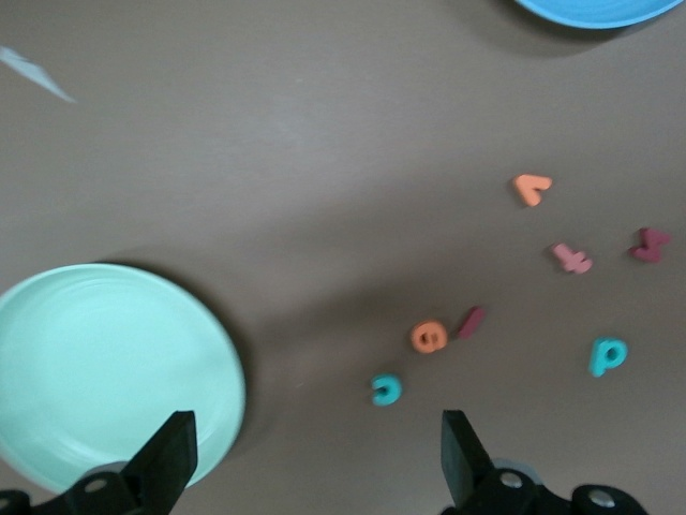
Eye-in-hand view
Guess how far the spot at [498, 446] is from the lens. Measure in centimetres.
36.2 cm

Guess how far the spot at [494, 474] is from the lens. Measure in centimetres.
10.8 cm

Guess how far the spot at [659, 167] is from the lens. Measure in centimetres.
31.5 cm

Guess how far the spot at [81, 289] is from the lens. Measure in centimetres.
30.5 cm

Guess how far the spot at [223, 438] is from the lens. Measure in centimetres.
32.6 cm

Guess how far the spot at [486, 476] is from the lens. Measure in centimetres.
10.9 cm

